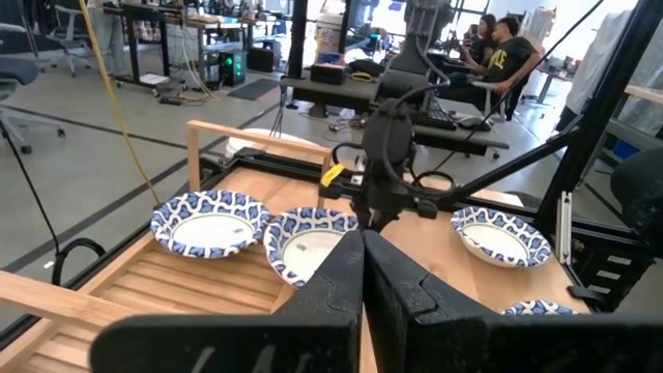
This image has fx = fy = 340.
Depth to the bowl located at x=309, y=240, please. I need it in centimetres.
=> approx. 56.2 cm
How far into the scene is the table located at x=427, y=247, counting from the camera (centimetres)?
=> approx. 62.9 cm
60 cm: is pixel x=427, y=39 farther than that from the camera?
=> no
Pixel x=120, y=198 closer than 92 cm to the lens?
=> no
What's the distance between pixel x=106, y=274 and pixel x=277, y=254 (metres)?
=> approx. 0.225 m
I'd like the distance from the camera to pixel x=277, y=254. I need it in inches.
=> approx. 19.5 in
